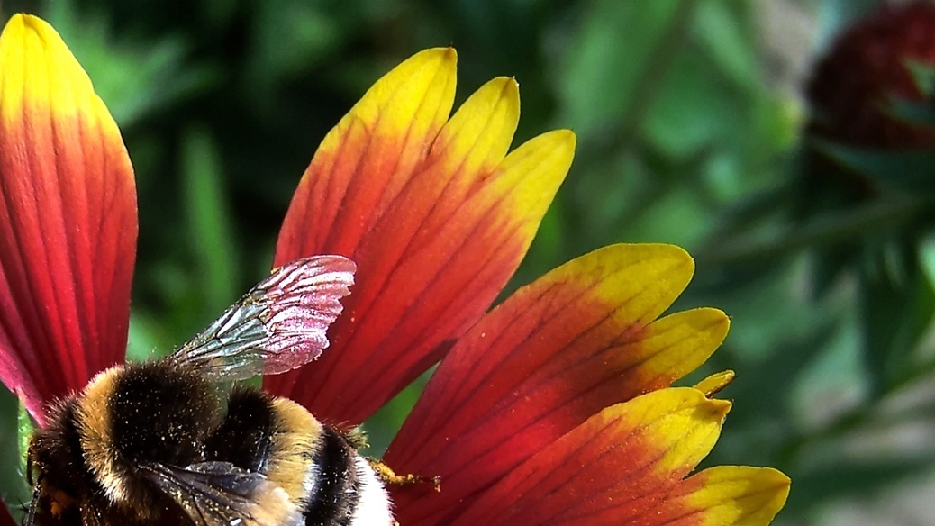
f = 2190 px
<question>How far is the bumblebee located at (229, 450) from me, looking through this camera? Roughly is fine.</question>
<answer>It's about 12 centimetres away.</answer>
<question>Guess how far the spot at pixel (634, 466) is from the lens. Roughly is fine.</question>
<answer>11 centimetres or so.</answer>
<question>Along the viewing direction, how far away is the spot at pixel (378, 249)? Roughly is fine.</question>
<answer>12 centimetres from the camera.</answer>
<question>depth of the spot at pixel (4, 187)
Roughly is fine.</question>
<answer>Close to 12 centimetres.</answer>
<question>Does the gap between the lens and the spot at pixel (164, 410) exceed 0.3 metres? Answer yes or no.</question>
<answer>No</answer>
